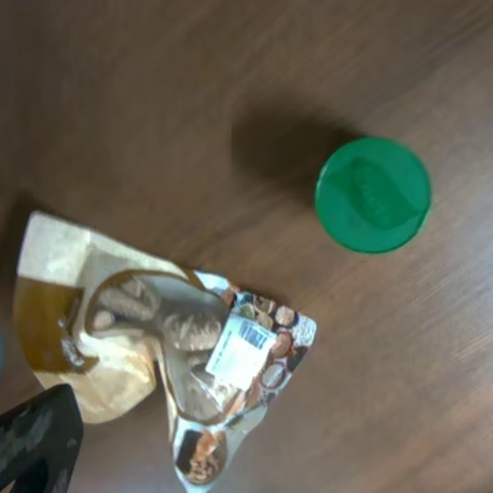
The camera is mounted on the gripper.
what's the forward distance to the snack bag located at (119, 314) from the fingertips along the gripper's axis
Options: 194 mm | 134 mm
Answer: 194 mm
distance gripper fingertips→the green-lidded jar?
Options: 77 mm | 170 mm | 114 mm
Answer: 170 mm
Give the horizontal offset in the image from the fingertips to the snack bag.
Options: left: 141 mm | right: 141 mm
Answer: left: 141 mm
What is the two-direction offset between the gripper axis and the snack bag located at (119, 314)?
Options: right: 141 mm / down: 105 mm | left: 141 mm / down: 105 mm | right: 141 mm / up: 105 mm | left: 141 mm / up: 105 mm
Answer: left: 141 mm / down: 105 mm
